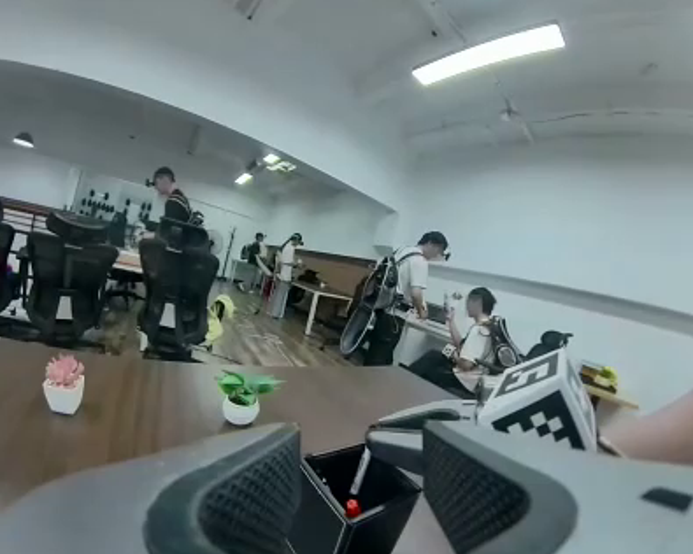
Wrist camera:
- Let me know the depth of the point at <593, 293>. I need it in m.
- about 1.83 meters
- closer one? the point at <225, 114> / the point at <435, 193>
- the point at <225, 114>
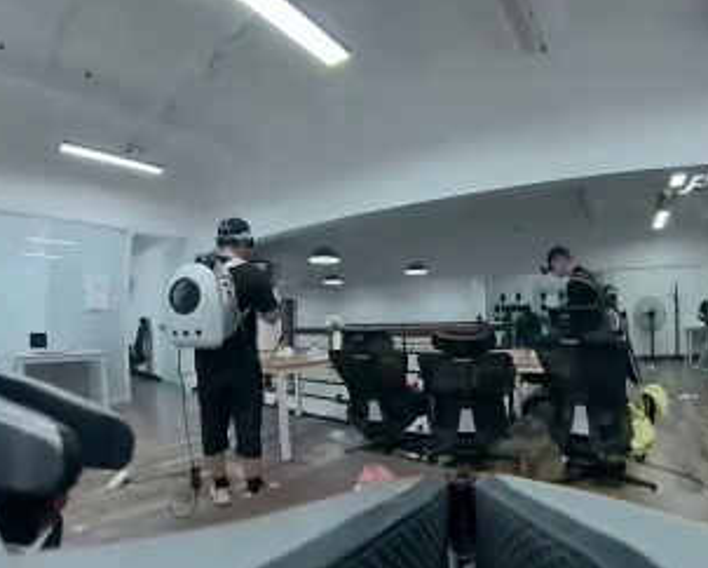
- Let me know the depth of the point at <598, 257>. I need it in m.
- about 4.20 meters
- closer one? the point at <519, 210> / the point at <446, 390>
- the point at <446, 390>
